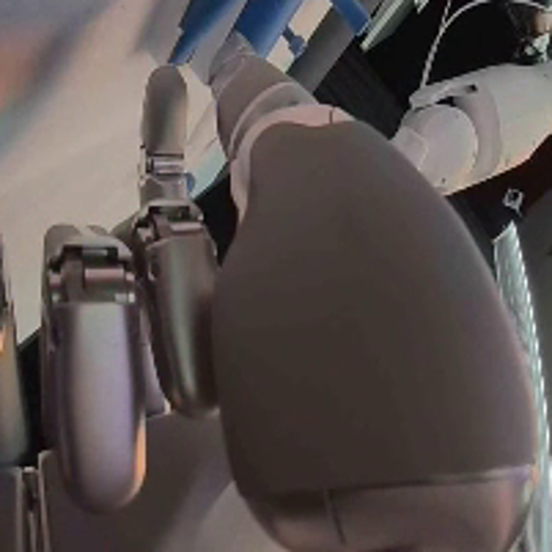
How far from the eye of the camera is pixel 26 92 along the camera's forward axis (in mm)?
95

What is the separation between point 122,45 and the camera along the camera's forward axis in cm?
12.2

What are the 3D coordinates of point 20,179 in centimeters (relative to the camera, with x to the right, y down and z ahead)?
(-10.6, -2.9, 12.7)

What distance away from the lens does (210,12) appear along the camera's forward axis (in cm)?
11.8

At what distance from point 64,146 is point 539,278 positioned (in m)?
2.928

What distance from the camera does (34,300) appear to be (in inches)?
9.53

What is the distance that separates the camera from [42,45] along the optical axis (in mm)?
88

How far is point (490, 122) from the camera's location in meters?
0.379

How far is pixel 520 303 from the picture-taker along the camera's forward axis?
7.836 ft

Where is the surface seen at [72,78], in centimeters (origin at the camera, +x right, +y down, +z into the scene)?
(-7.3, -5.6, 11.1)

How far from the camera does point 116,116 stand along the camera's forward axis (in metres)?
0.159

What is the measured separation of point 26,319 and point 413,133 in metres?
0.401

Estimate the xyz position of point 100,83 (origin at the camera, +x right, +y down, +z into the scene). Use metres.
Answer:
(-0.071, -0.061, 0.128)

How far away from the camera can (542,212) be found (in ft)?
7.966
